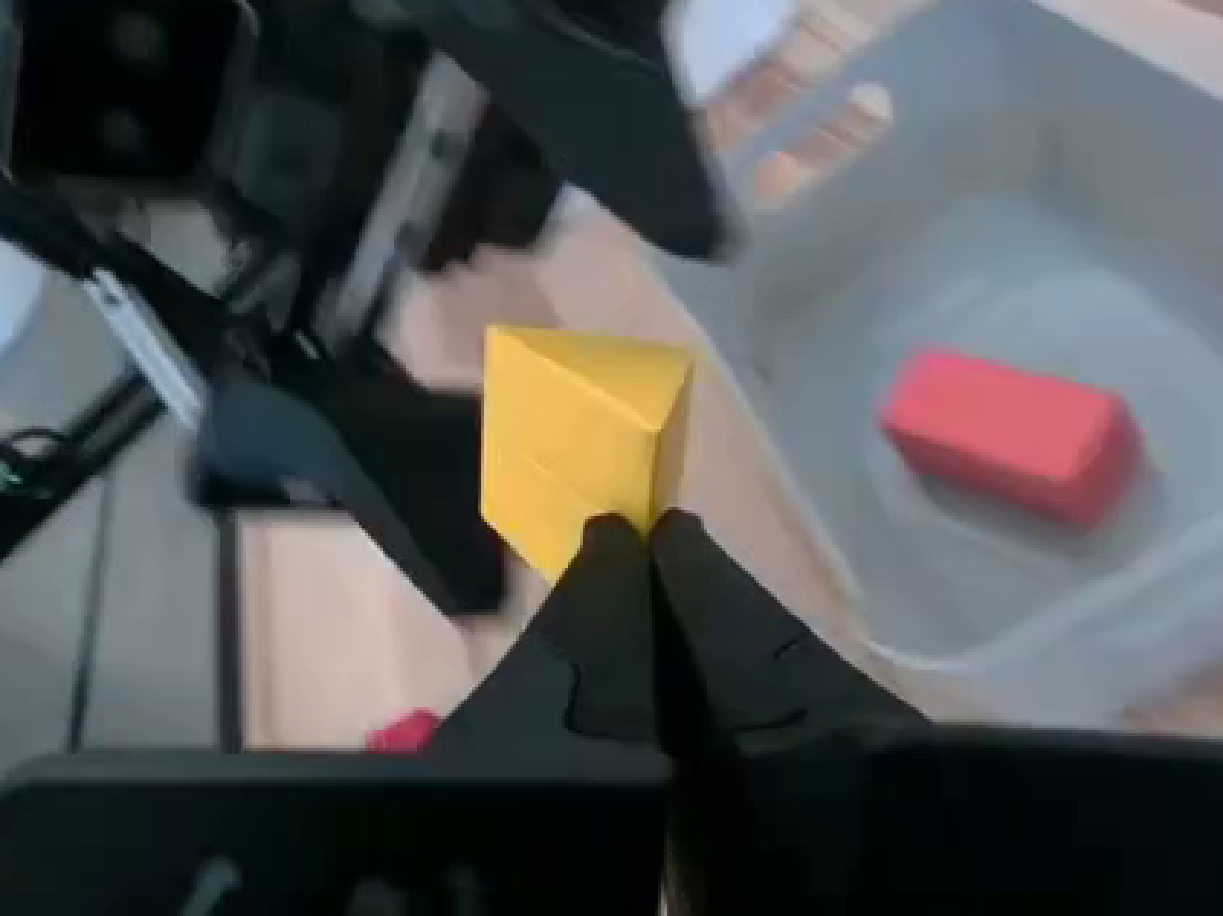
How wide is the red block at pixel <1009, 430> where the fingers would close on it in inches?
1.4 in.

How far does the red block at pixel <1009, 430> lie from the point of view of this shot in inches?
10.1 in.

